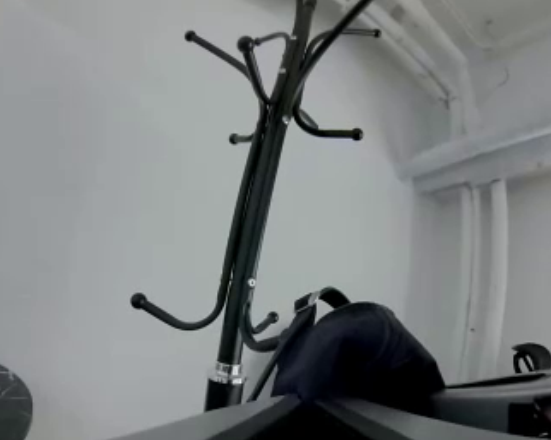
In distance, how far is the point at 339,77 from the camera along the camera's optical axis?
148.4cm

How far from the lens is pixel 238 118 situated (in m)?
1.120

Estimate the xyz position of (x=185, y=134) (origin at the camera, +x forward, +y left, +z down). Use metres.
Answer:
(1.002, 0.350, -0.339)

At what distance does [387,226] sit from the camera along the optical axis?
1413 mm

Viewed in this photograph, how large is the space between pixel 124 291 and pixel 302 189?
2.733 ft

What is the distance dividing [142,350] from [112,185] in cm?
57.0

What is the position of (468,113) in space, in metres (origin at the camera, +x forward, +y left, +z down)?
(1.267, -1.095, -0.674)

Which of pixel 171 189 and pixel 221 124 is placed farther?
pixel 221 124

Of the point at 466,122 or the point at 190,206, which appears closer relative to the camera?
the point at 190,206

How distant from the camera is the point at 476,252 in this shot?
3.958 ft

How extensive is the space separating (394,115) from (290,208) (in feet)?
3.724

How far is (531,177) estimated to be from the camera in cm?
116.3

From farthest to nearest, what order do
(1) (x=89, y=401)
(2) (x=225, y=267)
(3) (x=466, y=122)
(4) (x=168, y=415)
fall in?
1. (3) (x=466, y=122)
2. (4) (x=168, y=415)
3. (1) (x=89, y=401)
4. (2) (x=225, y=267)

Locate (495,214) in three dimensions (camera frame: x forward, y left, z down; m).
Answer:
(1.176, -1.229, -0.080)

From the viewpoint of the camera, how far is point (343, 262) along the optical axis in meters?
1.213

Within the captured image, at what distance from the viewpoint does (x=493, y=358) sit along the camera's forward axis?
2.945 feet

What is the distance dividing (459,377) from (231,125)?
1675 mm

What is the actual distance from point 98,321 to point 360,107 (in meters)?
1.674

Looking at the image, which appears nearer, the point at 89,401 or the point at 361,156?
the point at 89,401

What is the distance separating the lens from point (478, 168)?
1.264 metres

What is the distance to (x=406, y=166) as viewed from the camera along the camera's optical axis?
1544 mm

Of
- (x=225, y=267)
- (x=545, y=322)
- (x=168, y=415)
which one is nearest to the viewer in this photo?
(x=225, y=267)

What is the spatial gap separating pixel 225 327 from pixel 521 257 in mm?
1633
